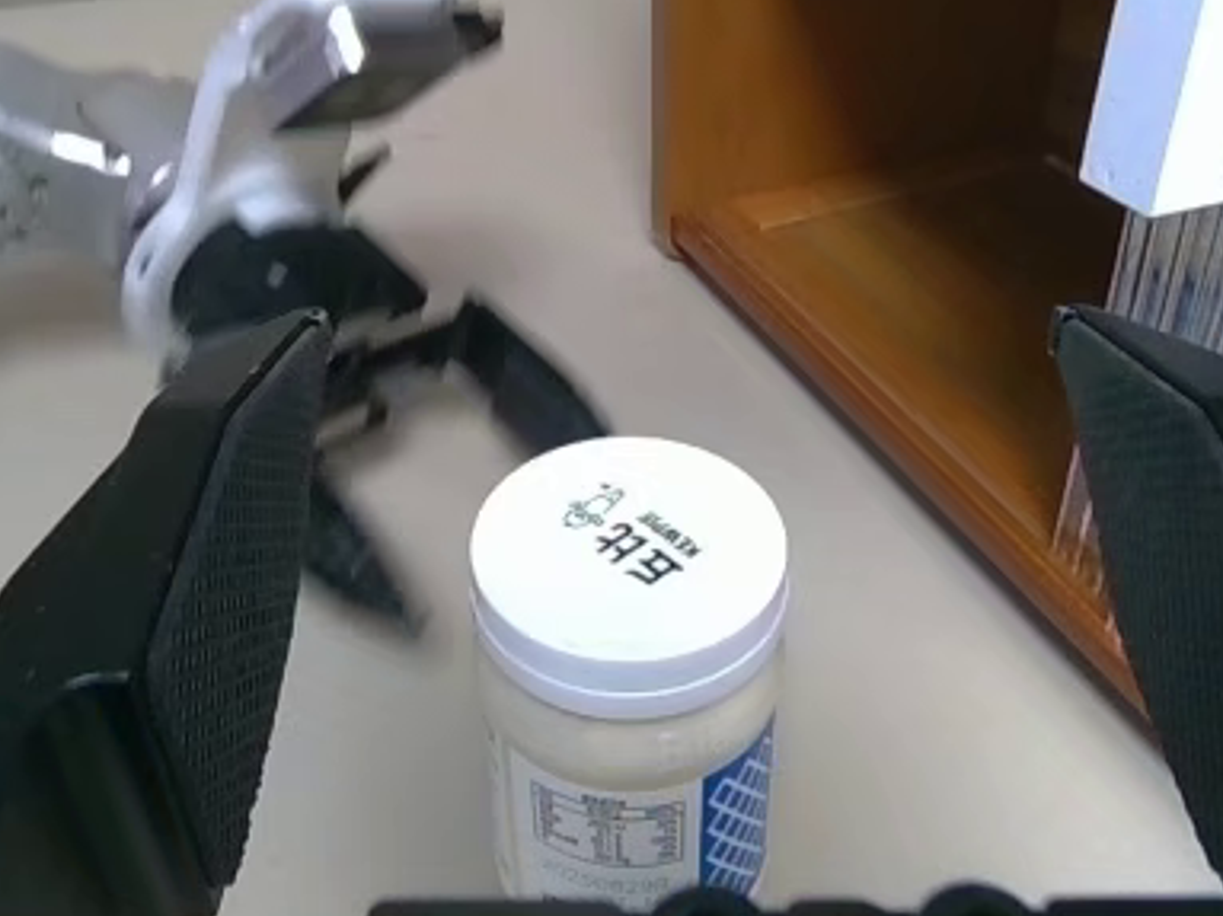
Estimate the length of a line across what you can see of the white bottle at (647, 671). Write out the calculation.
True span ≈ 4.9 cm
Edge pixels: (481, 682), (778, 663)
Apparent span = √((778 − 481)² + (682 − 663)²) = 298 px
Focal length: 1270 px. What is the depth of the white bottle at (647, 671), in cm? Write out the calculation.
Depth = focal length × true span ÷ apparent span = 1270 × 4.9 ÷ 298 = 20.9 cm
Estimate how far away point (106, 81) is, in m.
0.36
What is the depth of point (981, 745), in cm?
29.0
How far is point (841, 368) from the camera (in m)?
0.37
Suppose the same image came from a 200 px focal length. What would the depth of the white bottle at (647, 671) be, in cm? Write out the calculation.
Depth = focal length × true span ÷ apparent span = 200 × 4.9 ÷ 298 = 3.3 cm
